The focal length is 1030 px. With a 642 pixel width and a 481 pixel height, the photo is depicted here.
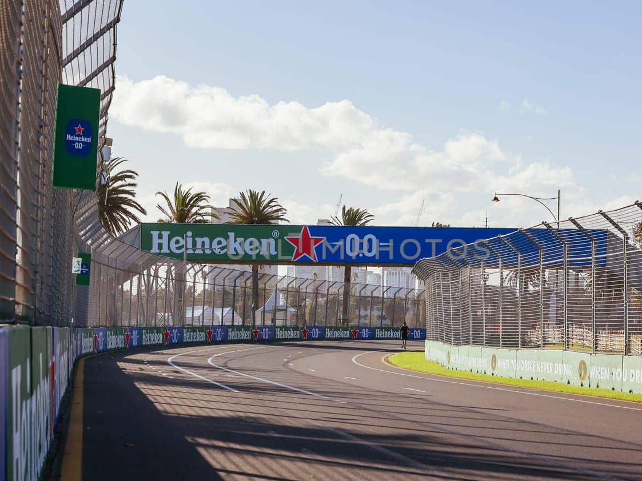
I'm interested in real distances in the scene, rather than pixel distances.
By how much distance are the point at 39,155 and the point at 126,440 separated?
350 centimetres

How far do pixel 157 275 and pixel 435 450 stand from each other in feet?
129

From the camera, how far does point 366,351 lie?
161ft

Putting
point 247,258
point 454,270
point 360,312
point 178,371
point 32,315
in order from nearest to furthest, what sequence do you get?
point 32,315, point 178,371, point 454,270, point 247,258, point 360,312

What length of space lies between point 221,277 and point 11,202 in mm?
53992

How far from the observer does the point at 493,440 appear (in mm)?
11078

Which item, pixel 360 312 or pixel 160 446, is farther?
pixel 360 312

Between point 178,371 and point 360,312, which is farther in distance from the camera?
point 360,312

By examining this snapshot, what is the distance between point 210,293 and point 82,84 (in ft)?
135

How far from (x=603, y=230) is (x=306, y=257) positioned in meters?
43.3

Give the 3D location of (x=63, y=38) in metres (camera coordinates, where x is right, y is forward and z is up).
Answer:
(-3.78, 15.26, 2.97)

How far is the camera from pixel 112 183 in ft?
186

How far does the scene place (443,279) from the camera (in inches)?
1437

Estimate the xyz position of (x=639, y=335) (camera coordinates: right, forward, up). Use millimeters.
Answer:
(6396, 20407, -1913)

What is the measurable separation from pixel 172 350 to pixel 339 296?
34.6 meters

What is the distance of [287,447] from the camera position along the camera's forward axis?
32.8 feet

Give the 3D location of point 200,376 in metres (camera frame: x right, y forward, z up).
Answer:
(-2.66, 22.73, -3.00)

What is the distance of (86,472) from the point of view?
27.5 feet

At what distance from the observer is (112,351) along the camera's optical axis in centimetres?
3773

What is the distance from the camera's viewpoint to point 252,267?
69.3m

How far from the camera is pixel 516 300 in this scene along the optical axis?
89.8 feet

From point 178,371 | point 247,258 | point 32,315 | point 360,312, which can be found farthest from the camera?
point 360,312

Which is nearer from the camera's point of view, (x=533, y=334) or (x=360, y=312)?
(x=533, y=334)
